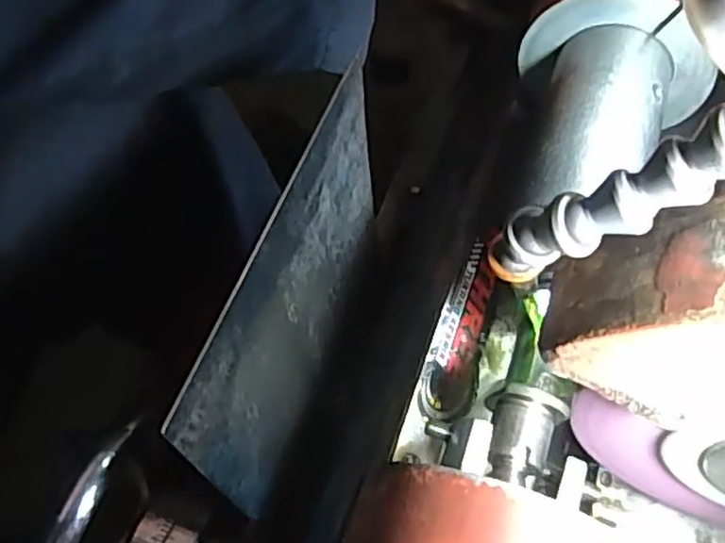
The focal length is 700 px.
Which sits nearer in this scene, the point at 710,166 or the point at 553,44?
the point at 710,166

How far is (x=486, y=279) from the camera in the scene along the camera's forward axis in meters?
0.296

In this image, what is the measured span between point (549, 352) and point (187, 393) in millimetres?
111

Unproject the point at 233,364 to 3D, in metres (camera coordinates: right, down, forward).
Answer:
(-0.046, 0.033, 0.251)

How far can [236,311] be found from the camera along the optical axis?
23.8cm

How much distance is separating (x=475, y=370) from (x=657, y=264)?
121 mm

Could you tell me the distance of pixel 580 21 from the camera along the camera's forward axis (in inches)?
11.51

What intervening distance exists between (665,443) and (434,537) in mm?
104

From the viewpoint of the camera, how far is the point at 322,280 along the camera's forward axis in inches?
12.96

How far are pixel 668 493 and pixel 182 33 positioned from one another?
27.1 centimetres

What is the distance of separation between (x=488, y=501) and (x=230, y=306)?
0.105m

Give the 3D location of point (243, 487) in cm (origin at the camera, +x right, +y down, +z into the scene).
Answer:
(-5.1, 9.3, 30.2)

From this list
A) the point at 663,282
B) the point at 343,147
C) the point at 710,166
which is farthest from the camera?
the point at 343,147

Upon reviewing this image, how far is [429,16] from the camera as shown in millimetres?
549

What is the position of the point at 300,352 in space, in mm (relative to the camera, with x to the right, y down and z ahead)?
(-29, 38, 329)

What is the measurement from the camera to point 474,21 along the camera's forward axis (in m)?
0.542

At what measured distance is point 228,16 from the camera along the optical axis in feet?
0.964

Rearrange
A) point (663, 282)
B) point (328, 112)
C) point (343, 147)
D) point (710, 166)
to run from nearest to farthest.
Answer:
point (710, 166) → point (663, 282) → point (328, 112) → point (343, 147)

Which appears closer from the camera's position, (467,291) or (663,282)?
(663,282)

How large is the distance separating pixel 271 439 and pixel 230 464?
0.045 meters

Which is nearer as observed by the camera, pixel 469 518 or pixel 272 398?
pixel 469 518

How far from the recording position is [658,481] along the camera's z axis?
270mm

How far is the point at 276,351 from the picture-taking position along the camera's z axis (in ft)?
0.964
